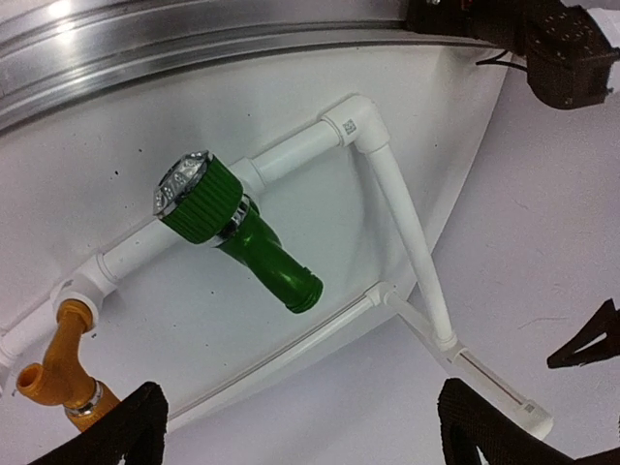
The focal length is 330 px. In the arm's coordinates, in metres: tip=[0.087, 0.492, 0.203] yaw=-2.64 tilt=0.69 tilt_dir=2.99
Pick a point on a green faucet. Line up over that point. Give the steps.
Green faucet: at (237, 233)
Going straight down, the gripper lands at: (202, 230)
Offset right in the picture ~ 0.015 m
Offset up in the picture ~ -0.007 m
Picture right, in the arm's axes = (cos(yaw), sin(yaw)) = (cos(-2.64), sin(-2.64)) = (-0.877, -0.481)
Picture up, in the arm's axes = (-sin(yaw), cos(yaw)) = (0.481, -0.877)
Move = offset right * picture right + offset up * picture up = 0.015 * (-0.877, -0.481) + (-0.007) * (0.481, -0.877) = (-0.017, -0.001) m
Target = tip + move = (0.087, 0.492) + (-0.017, -0.001) = (0.070, 0.491) m
Distance to move = sqrt((-0.017)**2 + (-0.001)**2) = 0.017 m
Lined up before the move (within 0.02 m)? 0.017 < 0.02, so yes
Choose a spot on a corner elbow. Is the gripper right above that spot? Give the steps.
Corner elbow: at (354, 120)
Going straight down, the gripper lands at: (202, 230)
Offset right in the picture ~ 0.157 m
Offset up in the picture ~ -0.035 m, ignoring height (the point only appears above the landing spot because of the viewpoint)
Picture right, in the arm's axes = (cos(yaw), sin(yaw)) = (cos(-2.64), sin(-2.64)) = (-0.877, -0.481)
Picture up, in the arm's axes = (-sin(yaw), cos(yaw)) = (0.481, -0.877)
Move = offset right * picture right + offset up * picture up = 0.157 * (-0.877, -0.481) + (-0.035) * (0.481, -0.877) = (-0.155, -0.045) m
Target = tip + move = (0.087, 0.492) + (-0.155, -0.045) = (-0.068, 0.447) m
Distance to move = sqrt((-0.155)**2 + (-0.045)**2) = 0.161 m
Lined up (within 0.02 m)? 0.161 >= 0.02, so no
